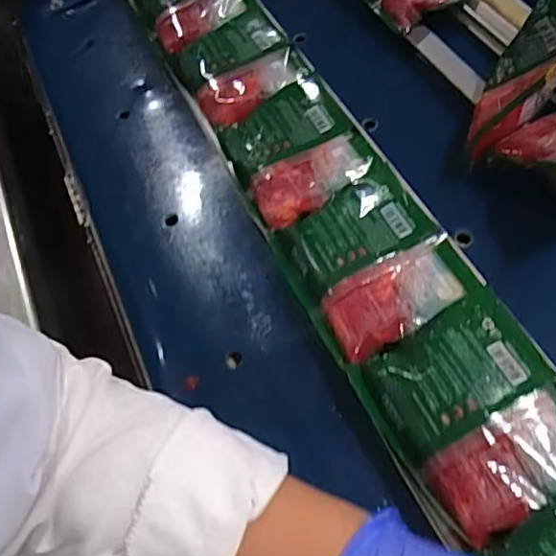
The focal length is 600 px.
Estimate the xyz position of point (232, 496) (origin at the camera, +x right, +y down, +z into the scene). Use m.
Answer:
(-0.020, 0.097, 0.277)

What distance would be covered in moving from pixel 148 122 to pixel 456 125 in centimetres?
33.0

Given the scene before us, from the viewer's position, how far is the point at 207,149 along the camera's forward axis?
60.2cm

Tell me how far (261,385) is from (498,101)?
329 mm

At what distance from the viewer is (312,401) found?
47.0cm

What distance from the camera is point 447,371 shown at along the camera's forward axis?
421 mm

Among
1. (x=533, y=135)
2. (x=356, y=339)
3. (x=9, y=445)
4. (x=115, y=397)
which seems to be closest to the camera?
(x=9, y=445)

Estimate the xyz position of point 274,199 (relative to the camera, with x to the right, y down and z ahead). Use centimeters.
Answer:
(-0.3, -7.1, 53.5)

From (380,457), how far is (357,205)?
0.20 m

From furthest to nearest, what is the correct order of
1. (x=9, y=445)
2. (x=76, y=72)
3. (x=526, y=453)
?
(x=76, y=72) > (x=526, y=453) > (x=9, y=445)

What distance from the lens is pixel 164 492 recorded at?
0.921 feet

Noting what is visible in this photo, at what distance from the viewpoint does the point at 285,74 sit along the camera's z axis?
0.61 m

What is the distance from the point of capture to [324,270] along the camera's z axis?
1.588 feet

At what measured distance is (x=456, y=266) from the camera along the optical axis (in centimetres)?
46.9

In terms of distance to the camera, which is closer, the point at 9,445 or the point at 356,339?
the point at 9,445

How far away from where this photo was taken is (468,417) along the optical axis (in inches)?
15.93

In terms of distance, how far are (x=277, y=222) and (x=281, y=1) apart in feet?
1.17

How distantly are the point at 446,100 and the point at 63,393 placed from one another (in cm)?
45.8

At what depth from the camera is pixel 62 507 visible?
0.28 meters

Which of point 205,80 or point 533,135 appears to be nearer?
point 533,135

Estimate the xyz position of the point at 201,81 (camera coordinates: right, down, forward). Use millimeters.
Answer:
(-83, -214, 637)

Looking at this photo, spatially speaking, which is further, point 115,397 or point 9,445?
point 115,397

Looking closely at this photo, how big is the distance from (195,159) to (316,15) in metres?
0.24
